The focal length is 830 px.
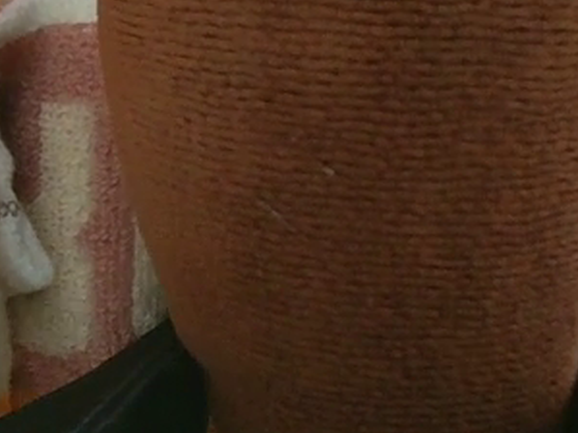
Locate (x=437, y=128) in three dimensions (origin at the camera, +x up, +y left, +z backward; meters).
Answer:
(0.008, -0.014, -0.079)

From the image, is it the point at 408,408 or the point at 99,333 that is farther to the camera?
the point at 99,333

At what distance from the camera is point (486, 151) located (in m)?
0.080

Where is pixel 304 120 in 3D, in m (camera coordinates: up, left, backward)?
(0.009, -0.002, -0.081)

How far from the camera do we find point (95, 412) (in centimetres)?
9.8

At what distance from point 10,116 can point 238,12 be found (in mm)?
53

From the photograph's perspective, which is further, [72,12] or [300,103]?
[72,12]

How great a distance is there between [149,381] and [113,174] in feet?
0.099

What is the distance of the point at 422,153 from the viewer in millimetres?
80

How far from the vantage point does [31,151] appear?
0.120 meters

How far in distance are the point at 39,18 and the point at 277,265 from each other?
0.181 ft

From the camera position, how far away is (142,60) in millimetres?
89

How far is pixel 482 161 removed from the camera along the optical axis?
8.0cm

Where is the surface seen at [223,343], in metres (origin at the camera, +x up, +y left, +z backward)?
(-0.015, 0.007, -0.100)

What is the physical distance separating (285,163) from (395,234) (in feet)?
0.043

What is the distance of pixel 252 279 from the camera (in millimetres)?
91

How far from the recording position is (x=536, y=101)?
7.8cm

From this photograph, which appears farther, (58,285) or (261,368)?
(58,285)

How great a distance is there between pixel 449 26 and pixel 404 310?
3.0 centimetres

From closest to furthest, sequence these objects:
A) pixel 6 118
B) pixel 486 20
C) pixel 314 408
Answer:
pixel 486 20 < pixel 314 408 < pixel 6 118

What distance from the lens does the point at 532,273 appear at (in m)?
0.086

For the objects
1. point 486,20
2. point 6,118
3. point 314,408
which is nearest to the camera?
point 486,20
